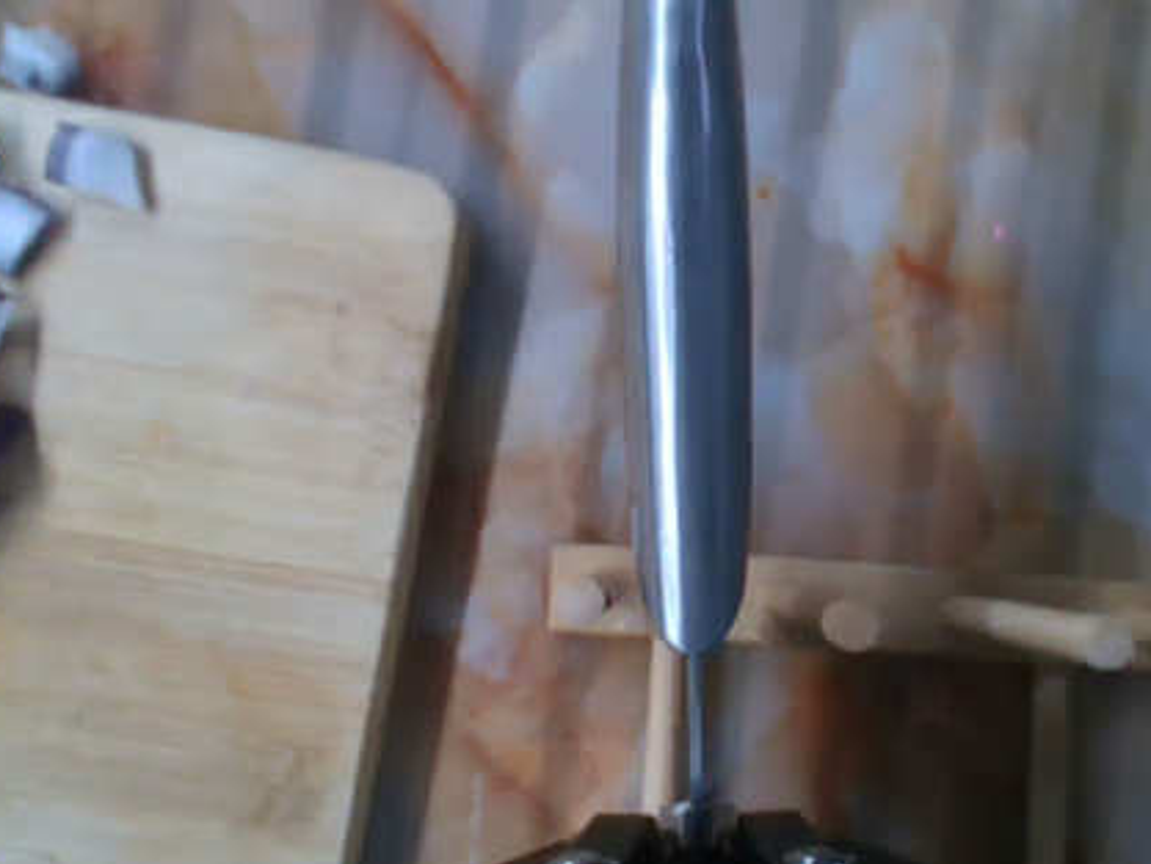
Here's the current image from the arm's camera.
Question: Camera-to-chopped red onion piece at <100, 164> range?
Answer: around 283 millimetres

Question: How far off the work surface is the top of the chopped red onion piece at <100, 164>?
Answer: around 23 millimetres

